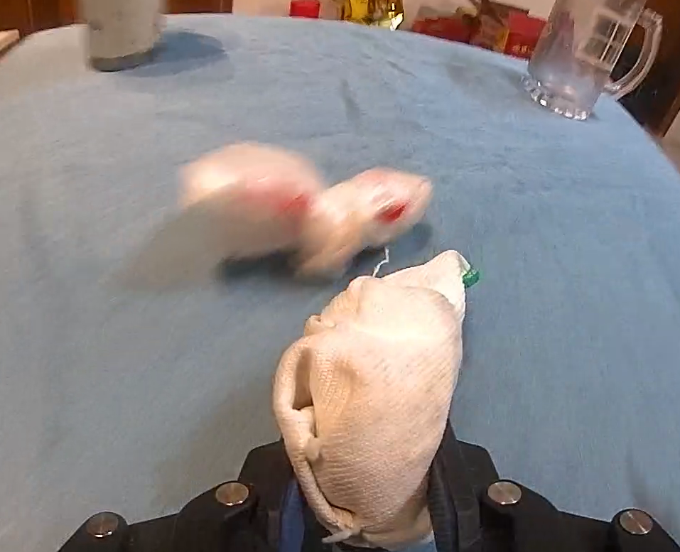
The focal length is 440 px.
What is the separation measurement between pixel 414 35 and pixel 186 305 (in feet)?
1.28

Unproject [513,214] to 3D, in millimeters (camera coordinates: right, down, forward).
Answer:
(100, -36, 238)

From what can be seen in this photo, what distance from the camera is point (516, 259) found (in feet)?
0.70

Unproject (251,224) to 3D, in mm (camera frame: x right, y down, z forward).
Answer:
(-30, -18, 147)

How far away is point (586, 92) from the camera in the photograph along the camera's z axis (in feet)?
1.12

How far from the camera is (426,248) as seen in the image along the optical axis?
0.679ft

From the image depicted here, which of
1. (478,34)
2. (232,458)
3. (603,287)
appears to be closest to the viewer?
(232,458)

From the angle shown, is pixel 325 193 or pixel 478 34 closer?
pixel 325 193

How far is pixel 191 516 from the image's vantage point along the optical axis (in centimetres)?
6.9

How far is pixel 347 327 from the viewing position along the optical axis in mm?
94

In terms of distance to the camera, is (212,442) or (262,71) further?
(262,71)

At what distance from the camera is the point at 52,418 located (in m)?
0.13

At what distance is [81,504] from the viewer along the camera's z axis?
0.361 ft

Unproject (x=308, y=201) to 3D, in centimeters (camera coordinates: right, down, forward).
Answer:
(-1.1, -2.6, 15.2)

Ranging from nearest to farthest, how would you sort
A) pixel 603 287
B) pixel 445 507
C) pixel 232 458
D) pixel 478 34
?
pixel 445 507 < pixel 232 458 < pixel 603 287 < pixel 478 34

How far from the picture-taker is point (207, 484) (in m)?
0.12

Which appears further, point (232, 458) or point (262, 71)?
point (262, 71)

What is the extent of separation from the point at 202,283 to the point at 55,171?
4.98 inches

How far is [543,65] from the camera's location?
353 millimetres

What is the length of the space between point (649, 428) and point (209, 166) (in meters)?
0.22

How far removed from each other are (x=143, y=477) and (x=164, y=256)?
0.310 ft

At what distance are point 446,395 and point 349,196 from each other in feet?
0.31

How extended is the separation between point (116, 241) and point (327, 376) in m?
0.14
